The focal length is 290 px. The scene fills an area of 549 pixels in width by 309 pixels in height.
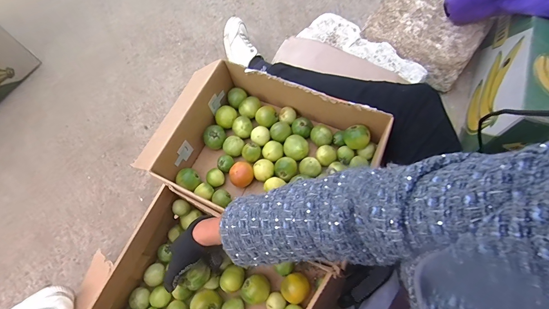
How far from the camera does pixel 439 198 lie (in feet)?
0.814

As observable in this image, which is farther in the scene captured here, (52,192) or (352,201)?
(52,192)

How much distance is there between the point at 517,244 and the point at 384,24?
716mm

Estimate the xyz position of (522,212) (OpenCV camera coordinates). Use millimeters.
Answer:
(151, 35, 178)

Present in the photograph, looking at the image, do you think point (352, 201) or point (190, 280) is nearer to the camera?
point (352, 201)

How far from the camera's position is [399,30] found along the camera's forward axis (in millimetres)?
737

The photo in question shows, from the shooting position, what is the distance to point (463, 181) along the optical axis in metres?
0.242

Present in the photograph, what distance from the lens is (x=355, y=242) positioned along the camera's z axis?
319 millimetres

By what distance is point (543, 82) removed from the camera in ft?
1.625

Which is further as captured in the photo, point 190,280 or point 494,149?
point 494,149

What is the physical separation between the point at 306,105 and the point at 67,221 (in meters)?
0.606

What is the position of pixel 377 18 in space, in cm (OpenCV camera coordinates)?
(27.2, -36.0, 77.4)

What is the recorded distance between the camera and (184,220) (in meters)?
0.541

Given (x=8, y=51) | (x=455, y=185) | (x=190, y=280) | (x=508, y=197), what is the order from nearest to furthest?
(x=508, y=197) → (x=455, y=185) → (x=190, y=280) → (x=8, y=51)

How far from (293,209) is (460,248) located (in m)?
0.168

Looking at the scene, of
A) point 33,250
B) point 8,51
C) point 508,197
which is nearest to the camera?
point 508,197

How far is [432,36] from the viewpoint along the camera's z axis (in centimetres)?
71.0

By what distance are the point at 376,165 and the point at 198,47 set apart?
639 mm

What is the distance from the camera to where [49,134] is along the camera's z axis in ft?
2.482

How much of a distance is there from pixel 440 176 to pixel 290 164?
31.2 centimetres

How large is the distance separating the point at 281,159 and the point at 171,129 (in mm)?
214

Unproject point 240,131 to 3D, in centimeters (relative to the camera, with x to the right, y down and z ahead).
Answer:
(-7.1, -4.8, 60.1)

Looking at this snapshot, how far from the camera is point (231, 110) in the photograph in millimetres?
616
